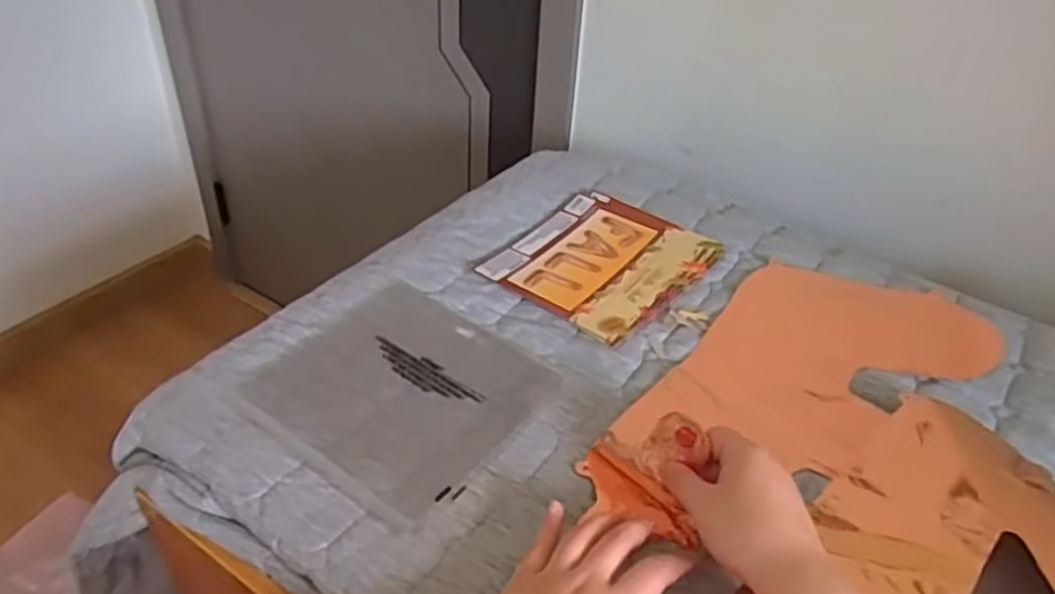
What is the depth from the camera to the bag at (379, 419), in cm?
63.2
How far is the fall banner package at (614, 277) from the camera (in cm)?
77.9
